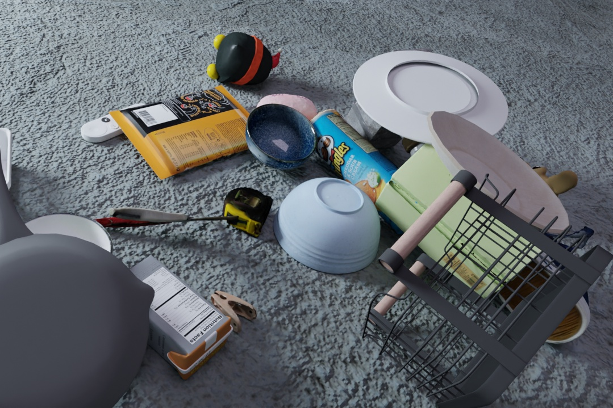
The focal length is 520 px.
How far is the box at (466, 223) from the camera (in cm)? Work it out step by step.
Opposite edges: (397, 169), (511, 279)
Real size across the line of sight ~ 19.7 cm
Size in the image = sqrt((511 - 397)**2 + (279 - 169)**2) = 158 px
Depth = focal length * real size / size in the image = 520 * 19.7 / 158 = 64.8 cm
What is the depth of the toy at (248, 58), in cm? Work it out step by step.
Opposite edges: (209, 65), (277, 65)
Real size across the line of sight ~ 12.9 cm
Size in the image = 277 - 209 = 68 px
Depth = focal length * real size / size in the image = 520 * 12.9 / 68 = 98.6 cm
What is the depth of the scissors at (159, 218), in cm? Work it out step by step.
Opposite edges: (97, 219), (238, 219)
Real size across the line of sight ~ 17.2 cm
Size in the image = 238 - 97 = 141 px
Depth = focal length * real size / size in the image = 520 * 17.2 / 141 = 63.4 cm
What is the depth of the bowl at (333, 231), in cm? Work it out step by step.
Opposite edges: (273, 225), (380, 225)
Real size across the line of sight ~ 14.6 cm
Size in the image = 380 - 273 = 107 px
Depth = focal length * real size / size in the image = 520 * 14.6 / 107 = 71.0 cm
